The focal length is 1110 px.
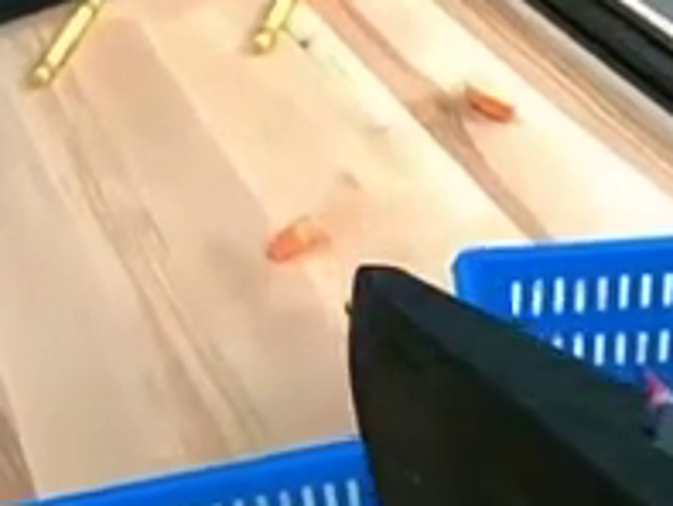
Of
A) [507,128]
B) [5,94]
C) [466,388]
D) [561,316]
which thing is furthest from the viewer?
[5,94]

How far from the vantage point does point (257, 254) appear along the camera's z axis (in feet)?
1.605

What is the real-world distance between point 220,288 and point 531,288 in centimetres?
13.1

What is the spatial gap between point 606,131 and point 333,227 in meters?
0.132

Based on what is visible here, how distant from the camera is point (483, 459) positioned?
0.281 feet

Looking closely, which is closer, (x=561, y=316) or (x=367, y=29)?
(x=561, y=316)

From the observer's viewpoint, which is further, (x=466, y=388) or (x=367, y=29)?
(x=367, y=29)

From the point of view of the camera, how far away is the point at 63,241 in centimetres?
49.8

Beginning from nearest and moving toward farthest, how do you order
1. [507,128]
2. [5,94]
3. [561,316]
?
1. [561,316]
2. [507,128]
3. [5,94]

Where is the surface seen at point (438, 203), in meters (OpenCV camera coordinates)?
(0.042, -0.023, 0.507)

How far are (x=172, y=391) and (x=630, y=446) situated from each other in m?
0.374

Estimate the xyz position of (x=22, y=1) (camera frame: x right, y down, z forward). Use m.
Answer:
(-0.184, -0.149, 0.628)

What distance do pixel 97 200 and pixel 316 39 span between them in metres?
0.156

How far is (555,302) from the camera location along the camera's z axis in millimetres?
414

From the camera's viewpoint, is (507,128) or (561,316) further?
(507,128)

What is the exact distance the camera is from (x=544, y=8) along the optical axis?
1.960 ft

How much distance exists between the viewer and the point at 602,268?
406mm

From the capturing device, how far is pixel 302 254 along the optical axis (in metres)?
0.488

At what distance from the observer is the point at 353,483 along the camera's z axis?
1.172 ft

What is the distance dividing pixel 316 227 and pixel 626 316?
0.444 ft

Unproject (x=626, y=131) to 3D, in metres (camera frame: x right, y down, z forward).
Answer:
(0.125, -0.056, 0.532)

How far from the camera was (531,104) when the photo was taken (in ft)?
1.801

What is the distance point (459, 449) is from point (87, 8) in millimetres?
577
